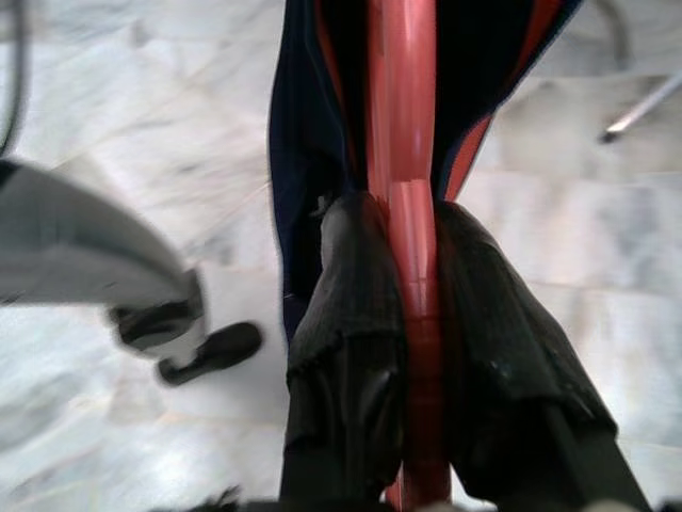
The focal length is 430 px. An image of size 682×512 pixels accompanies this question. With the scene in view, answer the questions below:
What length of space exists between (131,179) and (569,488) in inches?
37.73

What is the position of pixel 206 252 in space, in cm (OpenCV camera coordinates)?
(-26.8, 0.6, 82.8)

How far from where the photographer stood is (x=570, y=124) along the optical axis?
941 mm

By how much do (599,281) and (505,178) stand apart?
0.272 m

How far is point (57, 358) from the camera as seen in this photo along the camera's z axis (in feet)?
2.455

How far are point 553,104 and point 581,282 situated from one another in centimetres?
41.3

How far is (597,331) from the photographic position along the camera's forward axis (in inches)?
31.81

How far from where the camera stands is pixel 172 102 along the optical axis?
95.0 cm

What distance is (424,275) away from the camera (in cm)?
7.1

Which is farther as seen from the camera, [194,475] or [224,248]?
[224,248]

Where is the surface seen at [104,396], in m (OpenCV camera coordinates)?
(-0.408, 0.251, 0.722)

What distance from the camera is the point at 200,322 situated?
18.38 inches

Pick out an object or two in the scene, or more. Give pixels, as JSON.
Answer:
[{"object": "red hanger", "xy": [404, 138]}]

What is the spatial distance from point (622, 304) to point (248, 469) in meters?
0.745

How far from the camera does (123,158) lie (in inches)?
35.45

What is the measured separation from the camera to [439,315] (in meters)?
0.069

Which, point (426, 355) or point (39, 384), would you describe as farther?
point (39, 384)

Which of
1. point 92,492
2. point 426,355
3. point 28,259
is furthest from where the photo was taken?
point 92,492
